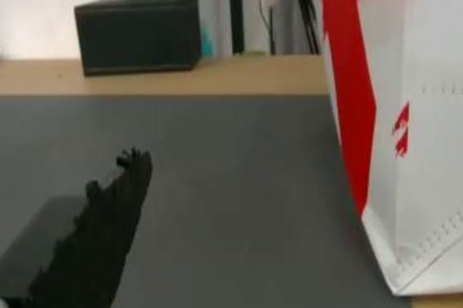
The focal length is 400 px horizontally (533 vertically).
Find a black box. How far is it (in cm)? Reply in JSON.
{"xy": [127, 34], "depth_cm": 74.5}
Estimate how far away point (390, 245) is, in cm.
27.1
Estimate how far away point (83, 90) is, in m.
0.704
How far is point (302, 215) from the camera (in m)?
0.382
